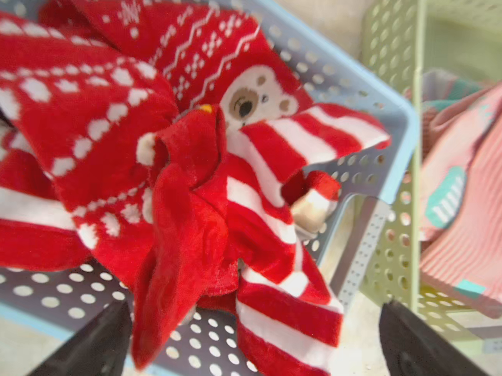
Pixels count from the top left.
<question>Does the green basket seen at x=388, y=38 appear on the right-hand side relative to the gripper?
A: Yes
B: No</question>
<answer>A: Yes</answer>
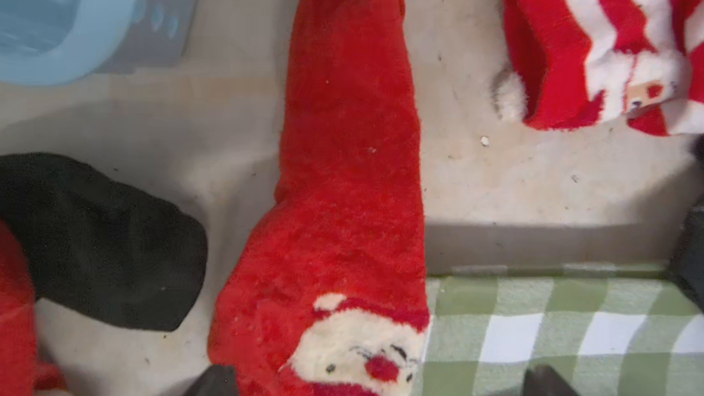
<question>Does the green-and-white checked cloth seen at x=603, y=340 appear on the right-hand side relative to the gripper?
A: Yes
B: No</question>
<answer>A: Yes</answer>
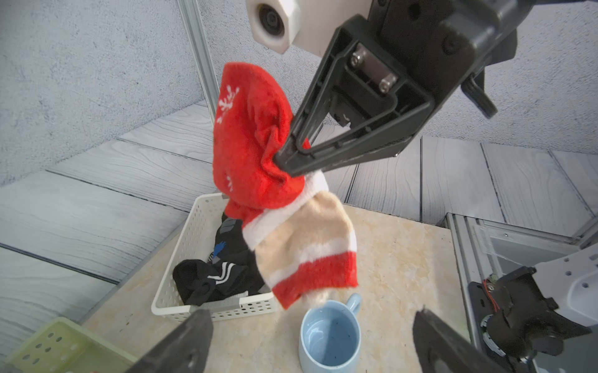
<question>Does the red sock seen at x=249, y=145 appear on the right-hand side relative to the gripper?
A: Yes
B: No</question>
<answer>B: No</answer>
